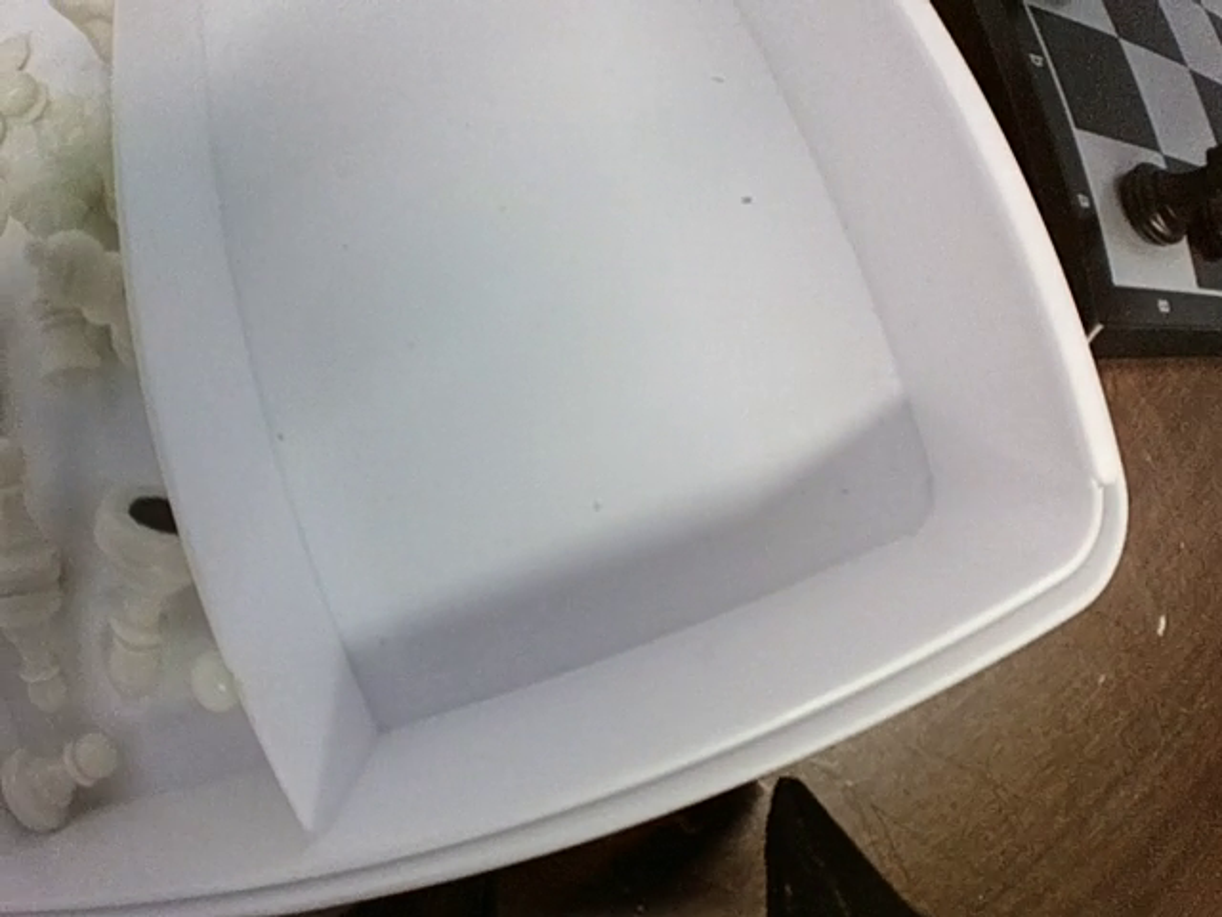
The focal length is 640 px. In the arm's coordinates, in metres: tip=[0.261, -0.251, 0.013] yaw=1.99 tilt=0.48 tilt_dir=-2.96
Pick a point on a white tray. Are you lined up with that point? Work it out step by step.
White tray: pixel (631, 415)
Where the gripper would land: (633, 803)
Error right in the image ≈ -0.002 m
Error up in the image ≈ 0.062 m
Image right, in the arm's axes = (cos(yaw), sin(yaw)) = (cos(1.99), sin(1.99)) = (-0.407, 0.913)
Image up, in the arm's axes = (-sin(yaw), cos(yaw)) = (-0.913, -0.407)
Move = error right × image right + error up × image up = -0.002 × (-0.407, 0.913) + 0.062 × (-0.913, -0.407) = (-0.056, -0.027) m
Goal = tip + move = (0.261, -0.251) + (-0.056, -0.027) = (0.205, -0.278) m
Distance to move = √((-0.056)² + (-0.027)²) = 0.062 m
Lined up (within 0.02 m)? 0.062 ≥ 0.02, so no
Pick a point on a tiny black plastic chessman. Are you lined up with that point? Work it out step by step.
Tiny black plastic chessman: pixel (1148, 199)
Where the gripper would land: (633, 803)
Error right in the image ≈ 0.097 m
Error up in the image ≈ 0.107 m
Image right, in the arm's axes = (cos(yaw), sin(yaw)) = (cos(1.99), sin(1.99)) = (-0.407, 0.913)
Image up, in the arm's axes = (-sin(yaw), cos(yaw)) = (-0.913, -0.407)
Move = error right × image right + error up × image up = 0.097 × (-0.407, 0.913) + 0.107 × (-0.913, -0.407) = (-0.137, 0.045) m
Goal = tip + move = (0.261, -0.251) + (-0.137, 0.045) = (0.124, -0.206) m
Distance to move = √((-0.137)² + 0.045²) = 0.144 m
Lined up (within 0.02 m)? 0.144 ≥ 0.02, so no
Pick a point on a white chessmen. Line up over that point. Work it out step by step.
White chessmen: pixel (134, 526)
Where the gripper would land: (633, 803)
Error right in the image ≈ -0.078 m
Error up in the image ≈ 0.044 m
Image right, in the arm's axes = (cos(yaw), sin(yaw)) = (cos(1.99), sin(1.99)) = (-0.407, 0.913)
Image up, in the arm's axes = (-sin(yaw), cos(yaw)) = (-0.913, -0.407)
Move = error right × image right + error up × image up = -0.078 × (-0.407, 0.913) + 0.044 × (-0.913, -0.407) = (-0.008, -0.089) m
Goal = tip + move = (0.261, -0.251) + (-0.008, -0.089) = (0.253, -0.340) m
Distance to move = √((-0.008)² + (-0.089)²) = 0.089 m
Lined up to begin with (within 0.02 m)? 0.089 ≥ 0.02, so no
